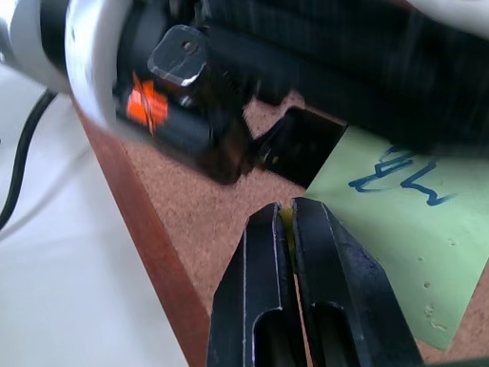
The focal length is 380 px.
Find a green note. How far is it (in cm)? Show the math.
Position in the image: (409, 219)
Edge pixels: (313, 181), (487, 259)
Size in pixels = √((487 − 313)² + (259 − 181)²) = 191 px
Physical size ≈ 5.0 cm
Distance = focal length × physical size ÷ size in pixels = 380 × 5.0 ÷ 191 = 9.9 cm
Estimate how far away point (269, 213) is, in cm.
10.2
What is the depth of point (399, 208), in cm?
10.3
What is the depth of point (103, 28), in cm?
9.1
